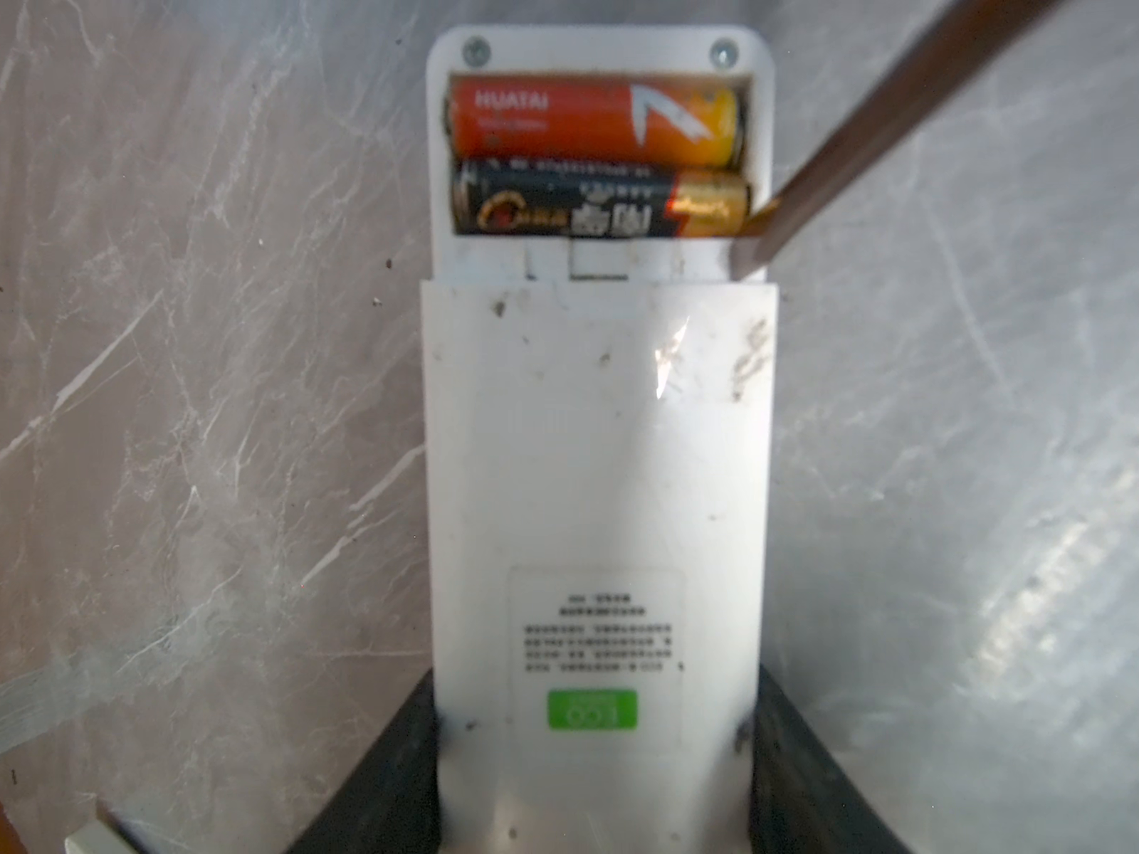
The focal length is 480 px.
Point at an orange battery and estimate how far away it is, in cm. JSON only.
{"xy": [658, 122], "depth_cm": 7.1}
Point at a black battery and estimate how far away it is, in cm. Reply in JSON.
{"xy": [539, 197], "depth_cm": 7.1}
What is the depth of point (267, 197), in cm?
14.2
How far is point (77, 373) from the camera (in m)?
0.22
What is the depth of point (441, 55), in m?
0.07
